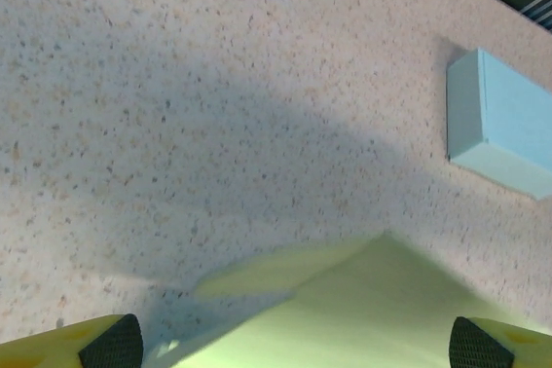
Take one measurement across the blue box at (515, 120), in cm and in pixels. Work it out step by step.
Actual span ≈ 11.2 cm
Opposite edges: (490, 178), (532, 83)
Span in pixels = √((532 − 490)² + (178 − 83)²) = 104 px
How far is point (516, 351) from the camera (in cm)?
7.0
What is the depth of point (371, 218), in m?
0.306
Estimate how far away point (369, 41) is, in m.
0.352
